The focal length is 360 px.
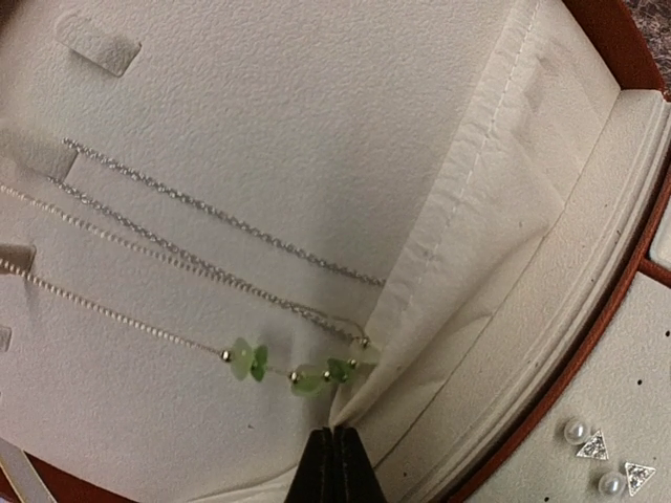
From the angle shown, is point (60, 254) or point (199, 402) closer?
point (60, 254)

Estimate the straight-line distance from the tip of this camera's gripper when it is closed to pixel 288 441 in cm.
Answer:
1.6

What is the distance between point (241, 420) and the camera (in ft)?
0.309

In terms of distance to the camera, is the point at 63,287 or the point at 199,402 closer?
the point at 63,287

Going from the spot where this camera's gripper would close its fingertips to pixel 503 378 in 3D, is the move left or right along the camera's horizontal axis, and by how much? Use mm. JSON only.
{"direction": "right", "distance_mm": 47}

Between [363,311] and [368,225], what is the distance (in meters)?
0.023

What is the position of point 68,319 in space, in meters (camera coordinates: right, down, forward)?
(-0.063, 0.016, 0.071)

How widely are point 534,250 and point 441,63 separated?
0.061m

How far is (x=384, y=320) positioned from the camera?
9.5 cm

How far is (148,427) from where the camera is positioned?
0.085 m

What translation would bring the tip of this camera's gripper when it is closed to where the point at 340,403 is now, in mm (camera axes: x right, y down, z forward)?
(2, -9, 7)

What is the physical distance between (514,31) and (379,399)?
0.114 metres

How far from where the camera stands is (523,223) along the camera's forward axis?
3.67 inches

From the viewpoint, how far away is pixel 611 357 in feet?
0.223

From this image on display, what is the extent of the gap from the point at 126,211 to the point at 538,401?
0.110 m

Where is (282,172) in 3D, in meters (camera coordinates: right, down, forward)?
(-0.010, -0.018, 0.077)

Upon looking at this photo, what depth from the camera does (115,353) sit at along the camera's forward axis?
0.077 metres

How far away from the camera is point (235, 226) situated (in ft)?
0.256

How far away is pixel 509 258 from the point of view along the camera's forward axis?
0.097 meters

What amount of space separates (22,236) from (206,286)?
1.86 inches

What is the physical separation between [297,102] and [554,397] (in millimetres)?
95

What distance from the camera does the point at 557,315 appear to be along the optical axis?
8.4cm

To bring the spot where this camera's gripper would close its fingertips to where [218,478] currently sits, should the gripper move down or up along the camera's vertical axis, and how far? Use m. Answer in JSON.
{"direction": "down", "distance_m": 0.019}

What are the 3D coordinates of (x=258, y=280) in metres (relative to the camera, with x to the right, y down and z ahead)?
(-0.016, 0.007, 0.084)
